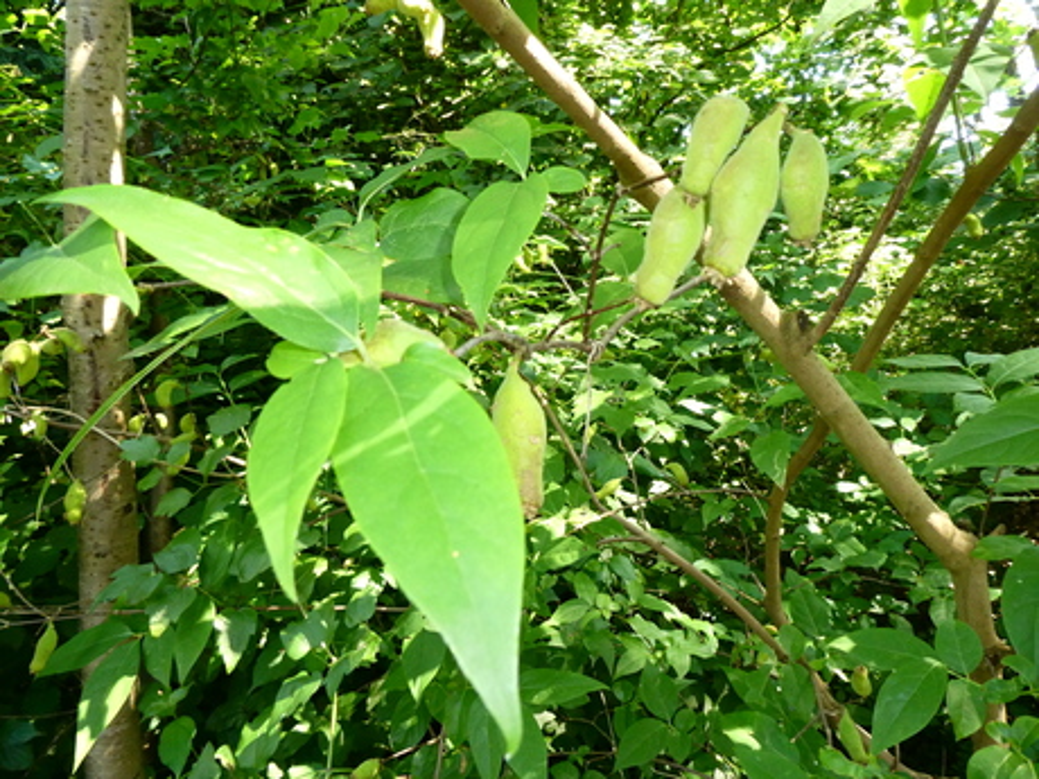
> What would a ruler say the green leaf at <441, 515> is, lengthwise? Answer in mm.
Maybe 82mm.
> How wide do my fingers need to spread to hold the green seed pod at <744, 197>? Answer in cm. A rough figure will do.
My estimate is 2cm.
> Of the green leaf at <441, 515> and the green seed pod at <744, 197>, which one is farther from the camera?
The green seed pod lies farther out.
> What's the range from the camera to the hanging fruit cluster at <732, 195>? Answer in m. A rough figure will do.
0.33m or so.
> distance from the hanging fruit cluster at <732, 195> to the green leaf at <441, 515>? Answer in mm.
It's about 176mm.
